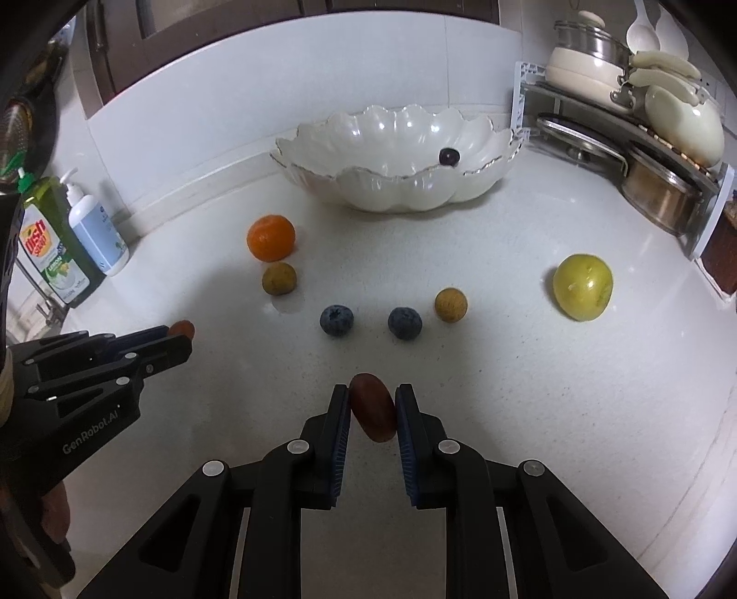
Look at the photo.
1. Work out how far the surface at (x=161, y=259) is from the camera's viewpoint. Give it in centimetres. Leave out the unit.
29.2
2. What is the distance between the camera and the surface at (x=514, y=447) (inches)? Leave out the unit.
5.2
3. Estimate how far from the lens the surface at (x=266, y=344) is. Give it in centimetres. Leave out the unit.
19.2
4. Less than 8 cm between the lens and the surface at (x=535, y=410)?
no
